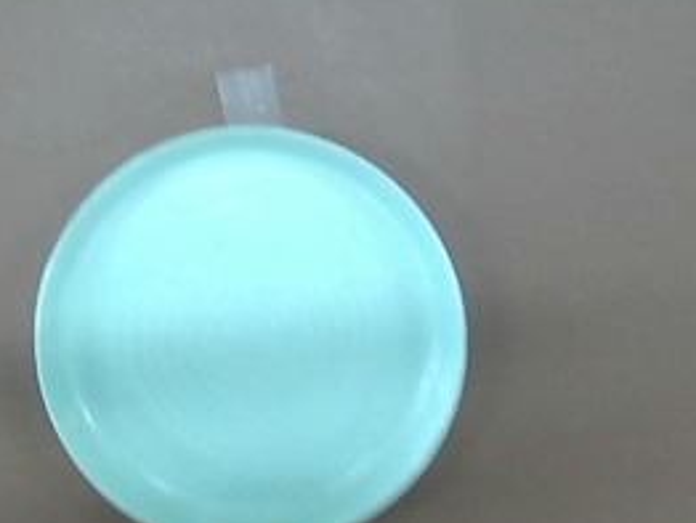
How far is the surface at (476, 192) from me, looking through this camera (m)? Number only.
0.456
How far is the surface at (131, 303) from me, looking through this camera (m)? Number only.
0.440
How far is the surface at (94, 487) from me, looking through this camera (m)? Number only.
0.452
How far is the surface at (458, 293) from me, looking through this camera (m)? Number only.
0.443
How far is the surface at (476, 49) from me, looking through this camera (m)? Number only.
0.450
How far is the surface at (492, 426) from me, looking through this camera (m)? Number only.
0.468
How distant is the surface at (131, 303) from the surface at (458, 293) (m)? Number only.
0.140
